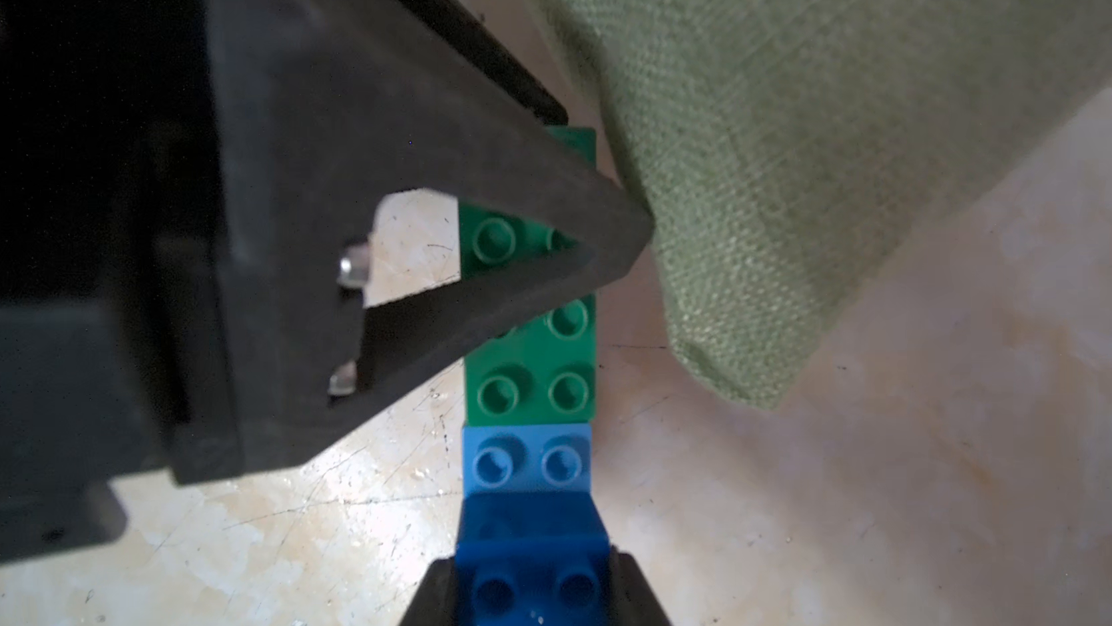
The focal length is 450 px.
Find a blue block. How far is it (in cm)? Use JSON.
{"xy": [512, 457], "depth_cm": 11.0}
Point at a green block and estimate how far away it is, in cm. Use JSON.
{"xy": [530, 371], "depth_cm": 10.9}
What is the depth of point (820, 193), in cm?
7.8
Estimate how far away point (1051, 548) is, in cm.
18.0
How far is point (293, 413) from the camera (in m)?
0.063
